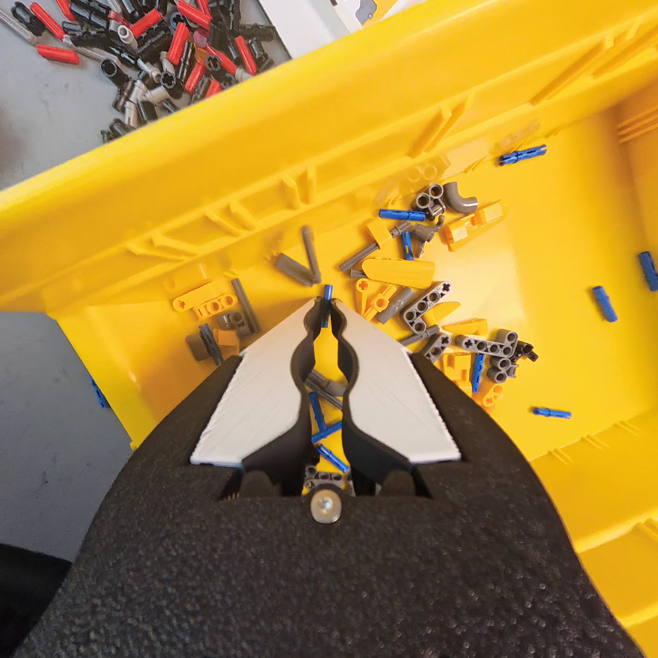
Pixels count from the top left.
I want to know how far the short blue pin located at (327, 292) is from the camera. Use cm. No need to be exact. 15cm
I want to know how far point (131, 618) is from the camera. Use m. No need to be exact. 0.04m
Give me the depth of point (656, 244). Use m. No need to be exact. 0.16m
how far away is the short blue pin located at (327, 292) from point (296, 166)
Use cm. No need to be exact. 8cm
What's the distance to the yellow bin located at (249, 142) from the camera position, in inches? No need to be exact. 2in
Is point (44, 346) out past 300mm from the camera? nope
